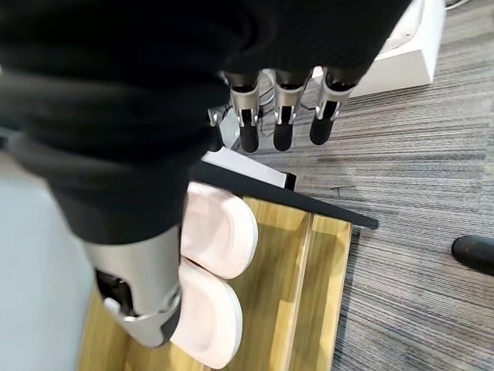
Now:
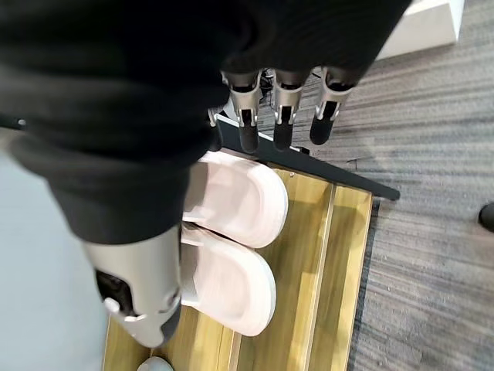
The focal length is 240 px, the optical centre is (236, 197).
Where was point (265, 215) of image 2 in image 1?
[235, 246]
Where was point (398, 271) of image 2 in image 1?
[377, 301]
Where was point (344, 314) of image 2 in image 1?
[324, 344]
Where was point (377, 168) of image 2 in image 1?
[358, 197]
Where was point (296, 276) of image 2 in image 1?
[273, 304]
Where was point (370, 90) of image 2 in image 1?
[353, 124]
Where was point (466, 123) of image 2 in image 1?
[439, 159]
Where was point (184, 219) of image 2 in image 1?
hidden
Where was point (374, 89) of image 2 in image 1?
[355, 123]
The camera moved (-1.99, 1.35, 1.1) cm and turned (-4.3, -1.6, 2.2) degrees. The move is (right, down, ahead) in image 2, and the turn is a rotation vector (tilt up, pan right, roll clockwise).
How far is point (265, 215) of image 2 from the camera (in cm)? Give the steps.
In image 1: (235, 246)
Lens distortion: small
With the camera's turn undone = (235, 246) rotated by (4.3, 1.6, -2.2) degrees = (243, 227)
Parallax in x = 243 - 265 = -22 px
Pixels from centre = 243 - 236 = 7 px
Depth = (focal length × move right - pixels from centre × move ahead) / parallax = (240 × (-1.99) - 7 × 1.1) / (-22) = (-477.6 - 7.7) / (-22) = -485.3 / (-22) = 22.1 cm
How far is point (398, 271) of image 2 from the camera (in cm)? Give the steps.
In image 1: (377, 301)
Lens distortion: small
With the camera's turn undone = (377, 301) rotated by (4.3, 1.6, -2.2) degrees = (386, 276)
Parallax in x = 386 - 398 = -12 px
Pixels from centre = 386 - 236 = 150 px
Depth = (focal length × move right - pixels from centre × move ahead) / parallax = (240 × (-1.99) - 150 × 1.1) / (-12) = (-477.6 - 165) / (-12) = -642.6 / (-12) = 53.6 cm
